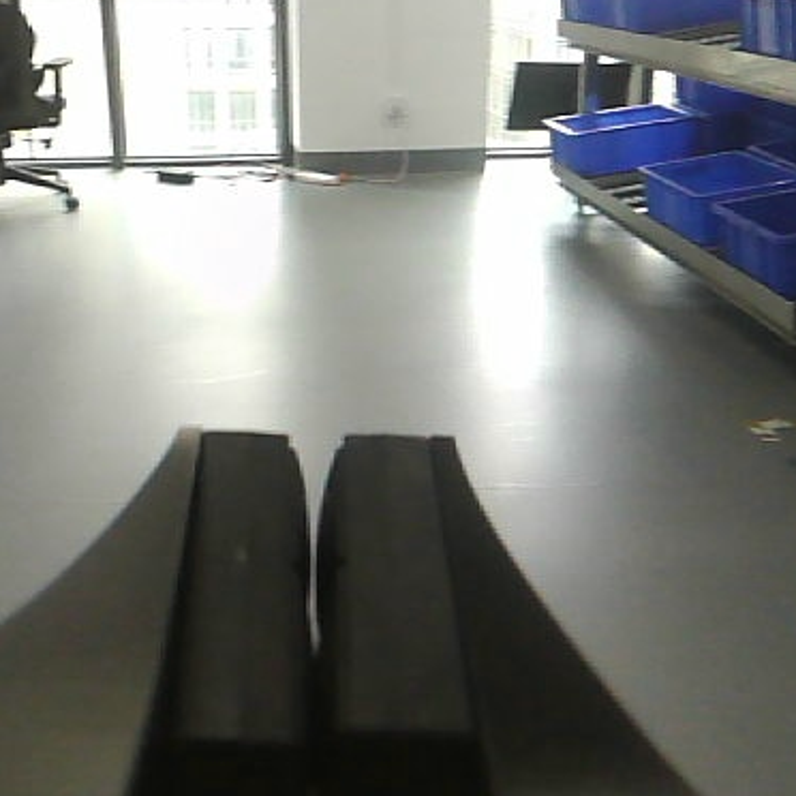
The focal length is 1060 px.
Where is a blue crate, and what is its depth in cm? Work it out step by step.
Location: (687, 187)
Opposite edges: (648, 209), (779, 189)
Apparent size = √((779 − 648)² + (209 − 189)²) = 133 px
True size ≈ 35.3 cm
Distance from the camera = focal length × true size ÷ apparent size = 1060 × 35.3 ÷ 133 = 281.3 cm
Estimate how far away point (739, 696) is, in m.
1.454
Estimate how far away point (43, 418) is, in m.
2.298
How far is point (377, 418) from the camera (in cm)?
230.9
